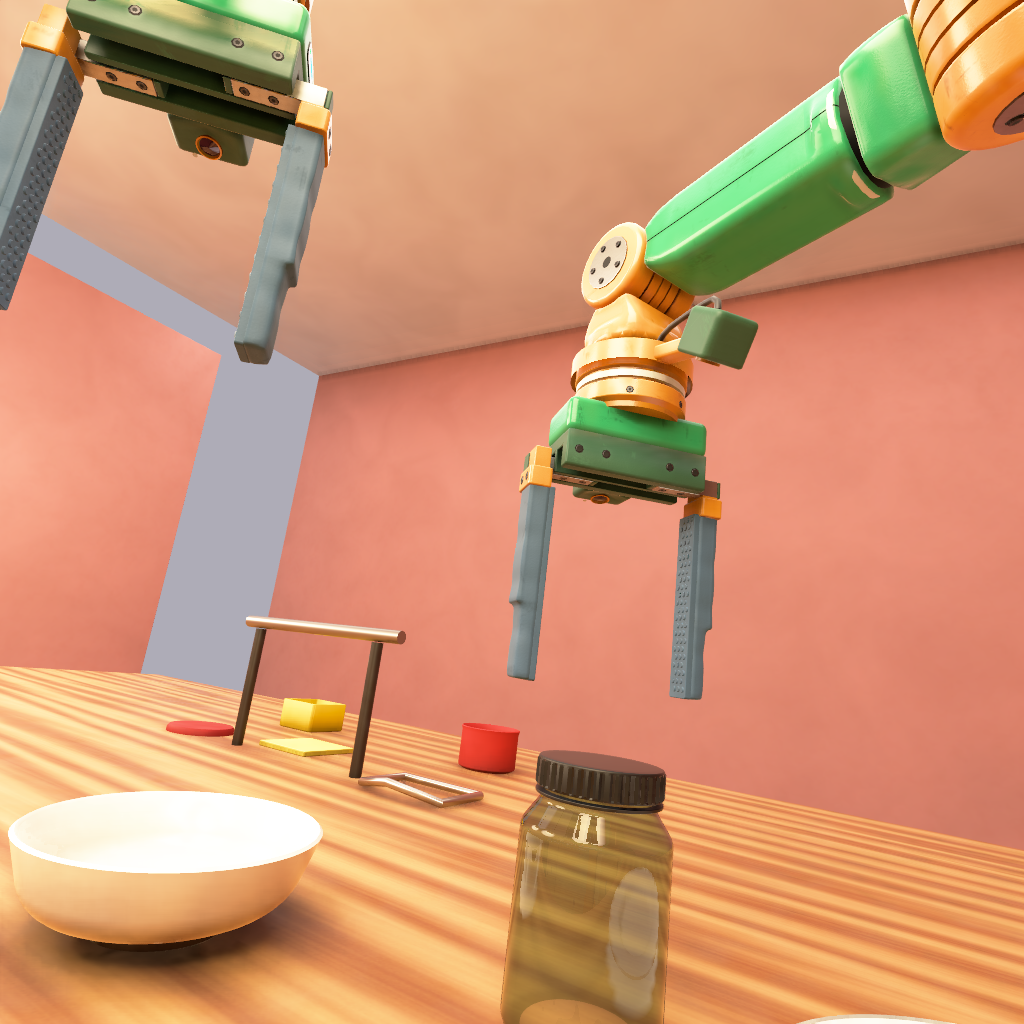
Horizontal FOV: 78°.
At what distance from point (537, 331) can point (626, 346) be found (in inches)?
112.06

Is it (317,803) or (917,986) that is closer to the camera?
(917,986)

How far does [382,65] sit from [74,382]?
1767 millimetres

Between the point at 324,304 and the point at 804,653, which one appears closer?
the point at 804,653

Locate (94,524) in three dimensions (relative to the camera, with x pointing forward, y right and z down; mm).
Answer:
(2600, -1728, 52)

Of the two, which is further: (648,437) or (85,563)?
(85,563)

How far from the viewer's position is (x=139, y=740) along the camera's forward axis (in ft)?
2.849

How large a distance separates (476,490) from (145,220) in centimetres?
178.8

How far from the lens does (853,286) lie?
2377 mm

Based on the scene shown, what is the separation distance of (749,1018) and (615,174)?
221.2cm

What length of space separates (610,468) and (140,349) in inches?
120.17

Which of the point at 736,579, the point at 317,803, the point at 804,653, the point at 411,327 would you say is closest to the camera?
the point at 317,803

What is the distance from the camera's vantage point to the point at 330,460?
3.631 metres

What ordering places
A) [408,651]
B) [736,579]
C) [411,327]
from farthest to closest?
[411,327] → [408,651] → [736,579]

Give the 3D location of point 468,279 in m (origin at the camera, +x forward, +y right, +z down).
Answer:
(2.718, -0.188, -1.006)

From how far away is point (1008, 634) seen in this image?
187.1cm

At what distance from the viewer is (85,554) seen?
2.569 meters

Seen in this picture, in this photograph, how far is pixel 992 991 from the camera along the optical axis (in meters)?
0.397

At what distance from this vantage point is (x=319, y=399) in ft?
12.575

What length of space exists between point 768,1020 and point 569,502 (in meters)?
2.448

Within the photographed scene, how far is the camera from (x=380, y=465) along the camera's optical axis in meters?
3.412

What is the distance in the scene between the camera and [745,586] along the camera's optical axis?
7.500 ft

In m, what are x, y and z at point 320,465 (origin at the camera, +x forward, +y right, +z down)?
(3.664, -1.116, -0.271)
